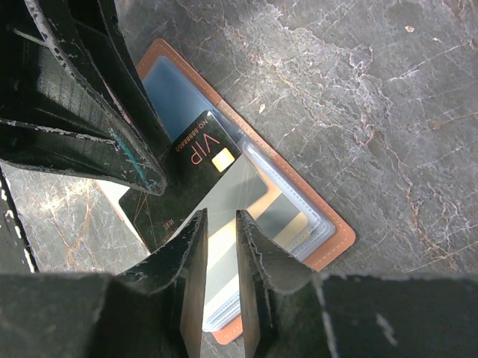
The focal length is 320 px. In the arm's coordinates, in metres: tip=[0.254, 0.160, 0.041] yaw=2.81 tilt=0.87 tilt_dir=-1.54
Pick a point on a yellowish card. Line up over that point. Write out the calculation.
Yellowish card: at (283, 216)
Going straight down, the gripper lands at: (246, 204)
Error right in the picture ~ 0.023 m
Error up in the picture ~ -0.004 m
Picture right, in the arm's axes = (cos(yaw), sin(yaw)) = (cos(2.81), sin(2.81)) = (-0.946, 0.326)
Picture up, in the arm's axes = (-sin(yaw), cos(yaw)) = (-0.326, -0.946)
Move = error right * picture right + error up * picture up = 0.023 * (-0.946, 0.326) + (-0.004) * (-0.326, -0.946) = (-0.020, 0.011) m
Goal = tip + move = (0.254, 0.160) + (-0.020, 0.011) = (0.234, 0.171) m
Distance to move = sqrt((-0.020)**2 + 0.011**2) = 0.023 m
Lined up before moving (within 0.02 m)? 0.023 >= 0.02, so no
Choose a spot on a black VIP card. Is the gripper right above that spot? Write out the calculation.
Black VIP card: at (190, 175)
Going straight down, the gripper lands at: (246, 204)
Error right in the picture ~ -0.028 m
Error up in the picture ~ 0.017 m
Picture right, in the arm's axes = (cos(yaw), sin(yaw)) = (cos(2.81), sin(2.81)) = (-0.946, 0.326)
Picture up, in the arm's axes = (-sin(yaw), cos(yaw)) = (-0.326, -0.946)
Move = error right * picture right + error up * picture up = -0.028 * (-0.946, 0.326) + 0.017 * (-0.326, -0.946) = (0.021, -0.025) m
Goal = tip + move = (0.254, 0.160) + (0.021, -0.025) = (0.275, 0.135) m
Distance to move = sqrt(0.021**2 + (-0.025)**2) = 0.033 m
Lined up (within 0.02 m)? 0.033 >= 0.02, so no
